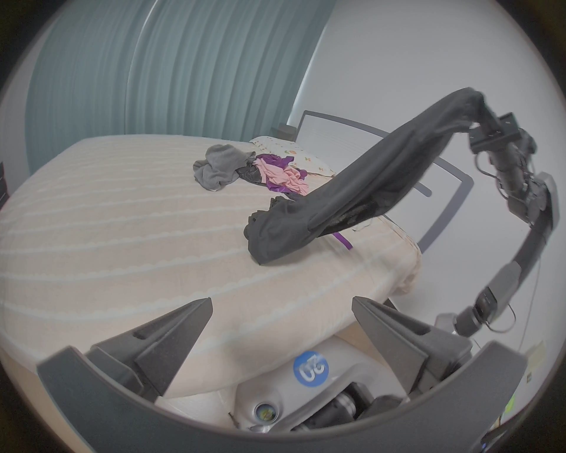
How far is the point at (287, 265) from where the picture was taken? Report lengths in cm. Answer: Approximately 33.1 centimetres.
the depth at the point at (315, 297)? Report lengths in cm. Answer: 28.5 centimetres or so.
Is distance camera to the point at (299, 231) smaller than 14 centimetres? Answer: nope
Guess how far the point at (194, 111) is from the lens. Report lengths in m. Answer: I'd say 1.114 metres.
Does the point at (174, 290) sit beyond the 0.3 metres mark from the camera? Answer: nope
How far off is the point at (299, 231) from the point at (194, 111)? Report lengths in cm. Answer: roughly 163.9 centimetres
